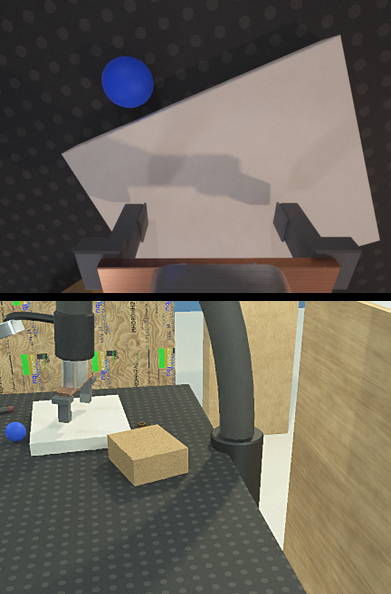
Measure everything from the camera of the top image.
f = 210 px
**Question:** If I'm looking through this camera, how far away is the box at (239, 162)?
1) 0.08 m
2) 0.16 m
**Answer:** 2

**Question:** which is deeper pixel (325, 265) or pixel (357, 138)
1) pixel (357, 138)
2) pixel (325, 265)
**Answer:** 1

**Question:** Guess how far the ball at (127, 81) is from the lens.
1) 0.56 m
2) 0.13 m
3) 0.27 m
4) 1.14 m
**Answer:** 2

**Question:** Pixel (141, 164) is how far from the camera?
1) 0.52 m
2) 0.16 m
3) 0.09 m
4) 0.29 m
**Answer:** 2

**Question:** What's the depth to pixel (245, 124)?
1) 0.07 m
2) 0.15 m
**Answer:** 2

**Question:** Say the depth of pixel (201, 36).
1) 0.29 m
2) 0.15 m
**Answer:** 2

